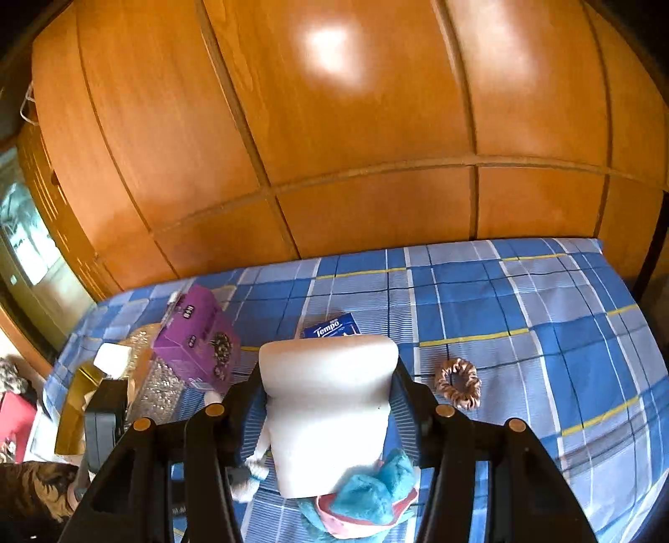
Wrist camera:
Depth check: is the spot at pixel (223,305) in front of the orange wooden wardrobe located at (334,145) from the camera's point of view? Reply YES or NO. NO
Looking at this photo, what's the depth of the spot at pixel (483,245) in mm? 441mm
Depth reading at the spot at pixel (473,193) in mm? 404mm
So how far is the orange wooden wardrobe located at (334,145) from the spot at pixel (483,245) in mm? 342mm
